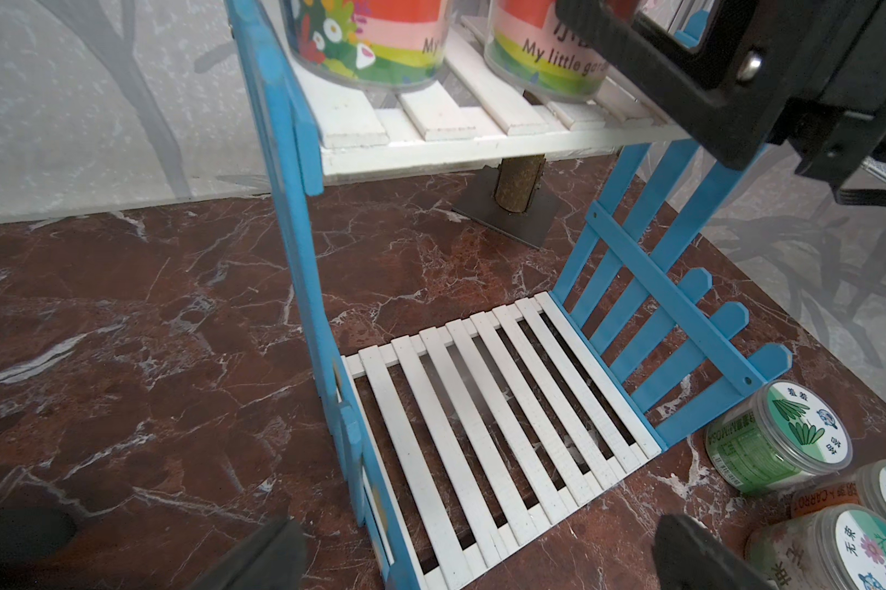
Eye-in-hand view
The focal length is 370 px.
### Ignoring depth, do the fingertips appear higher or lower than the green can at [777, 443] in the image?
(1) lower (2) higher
1

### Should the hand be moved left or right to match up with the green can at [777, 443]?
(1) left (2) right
2

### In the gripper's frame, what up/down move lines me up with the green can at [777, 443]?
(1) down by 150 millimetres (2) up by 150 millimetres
1

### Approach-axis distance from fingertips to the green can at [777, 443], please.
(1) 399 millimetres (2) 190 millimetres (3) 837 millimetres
2

